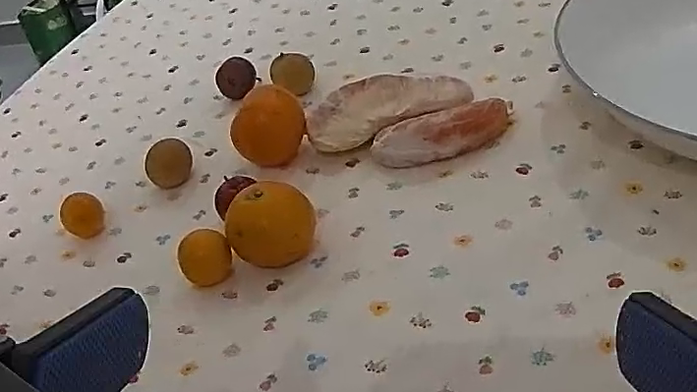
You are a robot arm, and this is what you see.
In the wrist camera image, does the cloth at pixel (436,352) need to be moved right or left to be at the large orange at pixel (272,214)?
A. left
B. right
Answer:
A
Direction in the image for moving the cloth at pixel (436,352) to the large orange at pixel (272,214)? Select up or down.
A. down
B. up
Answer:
B
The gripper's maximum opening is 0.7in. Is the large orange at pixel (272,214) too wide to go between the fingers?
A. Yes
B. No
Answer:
A
